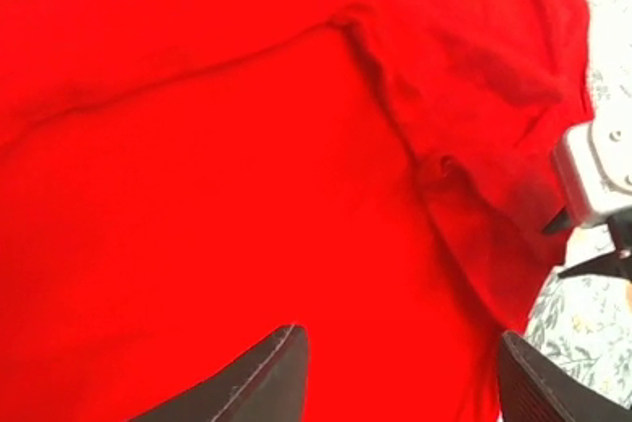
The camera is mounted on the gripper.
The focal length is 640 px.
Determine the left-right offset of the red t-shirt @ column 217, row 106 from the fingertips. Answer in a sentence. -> It's 7.8 cm to the left.
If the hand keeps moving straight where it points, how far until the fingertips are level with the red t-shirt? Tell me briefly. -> 14.2 cm.
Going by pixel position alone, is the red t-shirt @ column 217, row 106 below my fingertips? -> No.
